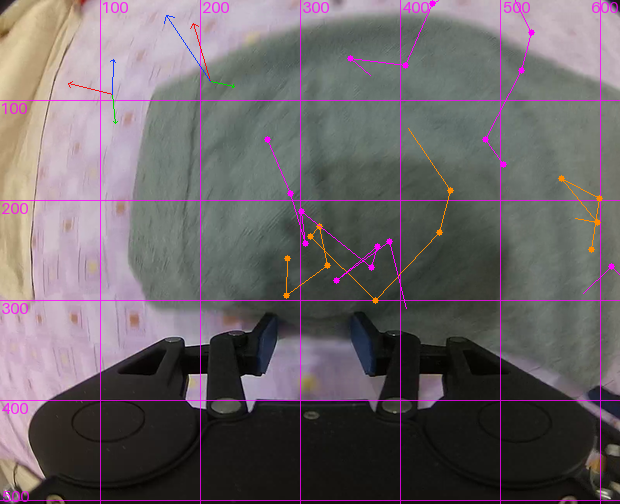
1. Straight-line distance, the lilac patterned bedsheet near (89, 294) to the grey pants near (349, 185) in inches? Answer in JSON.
{"answer_in": 7.8}
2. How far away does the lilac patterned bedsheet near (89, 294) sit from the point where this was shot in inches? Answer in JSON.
{"answer_in": 6.8}
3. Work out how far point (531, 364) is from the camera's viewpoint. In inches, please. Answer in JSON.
{"answer_in": 4.7}
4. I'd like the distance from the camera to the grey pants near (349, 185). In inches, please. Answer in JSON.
{"answer_in": 4.9}
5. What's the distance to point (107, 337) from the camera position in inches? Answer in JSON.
{"answer_in": 6.6}
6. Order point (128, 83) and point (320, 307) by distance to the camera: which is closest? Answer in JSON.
{"answer": "point (320, 307)"}
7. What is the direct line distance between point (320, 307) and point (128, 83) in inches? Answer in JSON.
{"answer_in": 8.4}
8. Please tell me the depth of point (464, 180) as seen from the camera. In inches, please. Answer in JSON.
{"answer_in": 4.5}
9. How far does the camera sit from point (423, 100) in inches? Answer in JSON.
{"answer_in": 4.5}
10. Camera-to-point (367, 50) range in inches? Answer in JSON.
{"answer_in": 4.6}
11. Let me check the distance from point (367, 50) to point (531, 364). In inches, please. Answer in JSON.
{"answer_in": 7.5}
